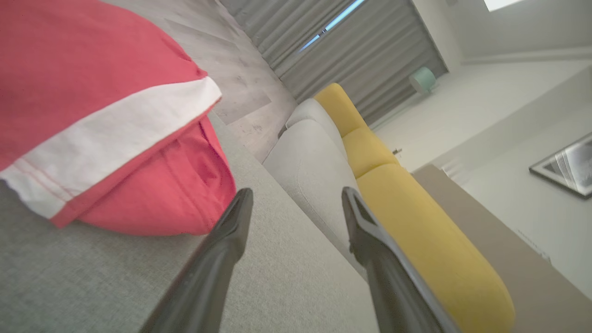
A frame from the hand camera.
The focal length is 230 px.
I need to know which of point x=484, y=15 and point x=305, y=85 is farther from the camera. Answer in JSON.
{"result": "point x=305, y=85"}
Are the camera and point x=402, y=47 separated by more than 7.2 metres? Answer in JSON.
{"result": false}
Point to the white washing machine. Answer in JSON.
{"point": null}
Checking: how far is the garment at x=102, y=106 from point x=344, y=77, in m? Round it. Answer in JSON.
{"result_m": 3.6}
